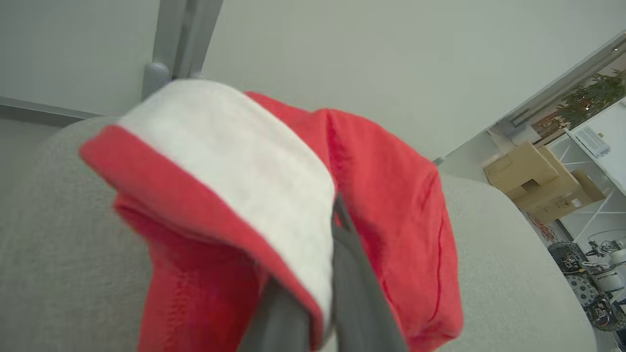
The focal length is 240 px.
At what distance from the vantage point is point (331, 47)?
50.6 centimetres

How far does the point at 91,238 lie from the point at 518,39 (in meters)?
0.897

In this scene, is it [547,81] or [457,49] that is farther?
[547,81]

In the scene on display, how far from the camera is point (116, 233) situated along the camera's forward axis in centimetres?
17.7

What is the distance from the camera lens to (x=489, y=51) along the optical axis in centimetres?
58.9

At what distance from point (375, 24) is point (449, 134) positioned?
0.538 meters

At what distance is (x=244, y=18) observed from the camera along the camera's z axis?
0.424 meters

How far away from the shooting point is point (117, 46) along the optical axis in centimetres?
40.0

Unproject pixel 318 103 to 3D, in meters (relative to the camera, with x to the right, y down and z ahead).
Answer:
(0.010, -0.232, 0.620)

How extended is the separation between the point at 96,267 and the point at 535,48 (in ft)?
3.188

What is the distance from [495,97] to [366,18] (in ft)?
1.774

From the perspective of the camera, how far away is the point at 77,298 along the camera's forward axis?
6.00 inches

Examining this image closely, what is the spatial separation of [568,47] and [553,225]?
8.646ft

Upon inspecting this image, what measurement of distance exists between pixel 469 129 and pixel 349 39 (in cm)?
61.4

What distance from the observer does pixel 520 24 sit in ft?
1.767

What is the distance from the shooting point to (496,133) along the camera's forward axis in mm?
3494

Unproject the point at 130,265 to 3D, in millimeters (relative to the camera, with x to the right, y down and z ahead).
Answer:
(-130, 51, 166)

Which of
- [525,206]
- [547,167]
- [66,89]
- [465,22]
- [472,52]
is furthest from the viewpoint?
[525,206]

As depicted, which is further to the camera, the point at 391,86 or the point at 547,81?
the point at 547,81

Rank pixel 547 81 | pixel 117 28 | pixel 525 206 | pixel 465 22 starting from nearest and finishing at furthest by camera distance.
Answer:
pixel 117 28
pixel 465 22
pixel 547 81
pixel 525 206

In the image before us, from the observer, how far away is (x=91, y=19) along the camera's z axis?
14.06 inches

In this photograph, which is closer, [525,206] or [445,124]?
[445,124]

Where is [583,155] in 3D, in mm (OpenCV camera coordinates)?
(2607, -366, 2197)
